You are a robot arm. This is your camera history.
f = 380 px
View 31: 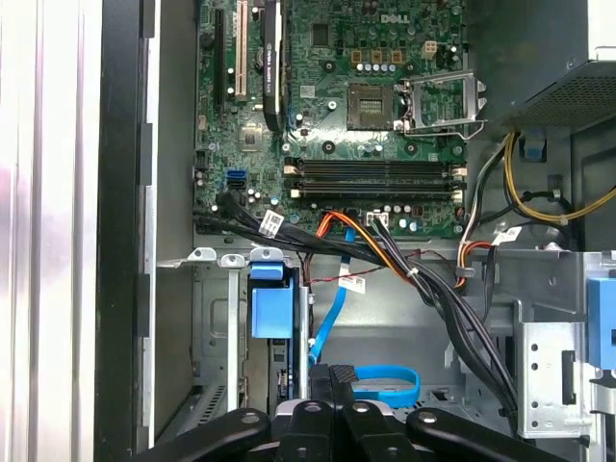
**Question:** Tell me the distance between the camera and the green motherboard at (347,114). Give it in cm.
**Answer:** 34.6cm.

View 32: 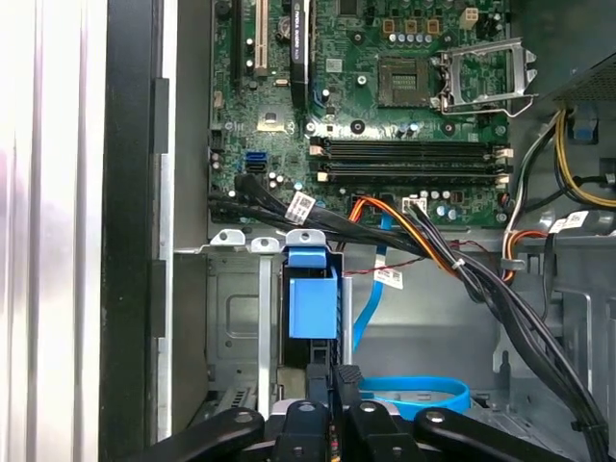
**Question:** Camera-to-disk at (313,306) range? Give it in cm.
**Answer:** 16.6cm.

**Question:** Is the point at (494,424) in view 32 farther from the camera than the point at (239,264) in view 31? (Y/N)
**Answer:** Y.

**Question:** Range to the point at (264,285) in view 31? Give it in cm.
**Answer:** 20.4cm.

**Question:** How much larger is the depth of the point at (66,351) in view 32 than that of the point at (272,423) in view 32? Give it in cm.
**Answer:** 21.4cm.

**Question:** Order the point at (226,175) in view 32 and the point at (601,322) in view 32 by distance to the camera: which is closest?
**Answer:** The point at (601,322) in view 32.

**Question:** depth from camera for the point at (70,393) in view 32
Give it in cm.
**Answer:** 32.3cm.

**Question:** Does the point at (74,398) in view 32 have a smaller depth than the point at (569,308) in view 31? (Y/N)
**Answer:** N.

